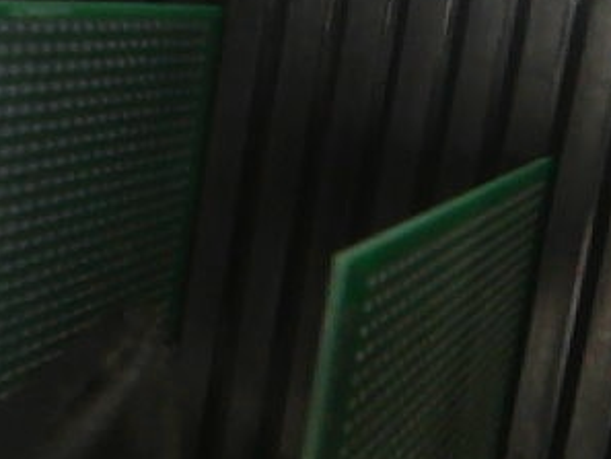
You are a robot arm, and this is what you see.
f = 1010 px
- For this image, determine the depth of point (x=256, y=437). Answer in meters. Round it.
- ~0.18m
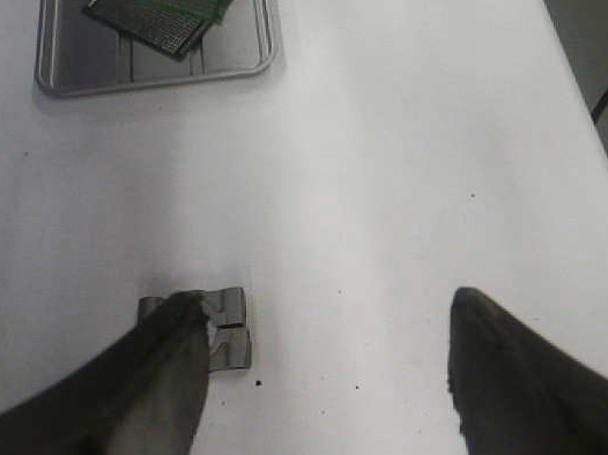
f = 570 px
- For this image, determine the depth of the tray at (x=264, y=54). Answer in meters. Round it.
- ~0.36m
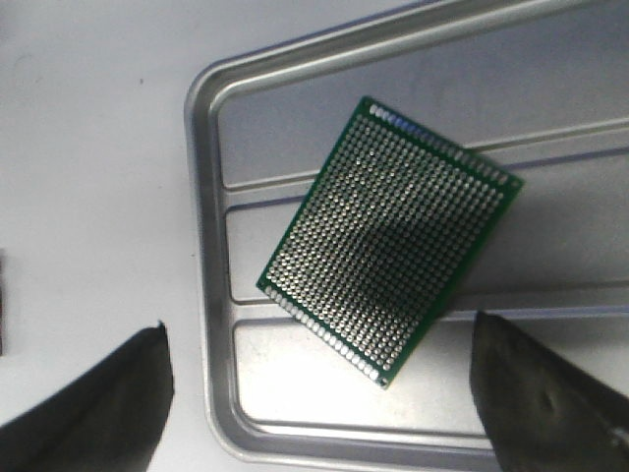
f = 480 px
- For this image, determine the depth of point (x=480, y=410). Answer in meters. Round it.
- ~0.11m
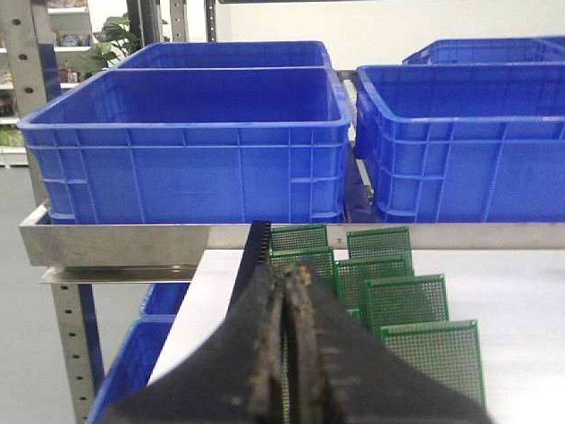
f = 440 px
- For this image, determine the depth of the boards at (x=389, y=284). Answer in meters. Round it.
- ~0.34m
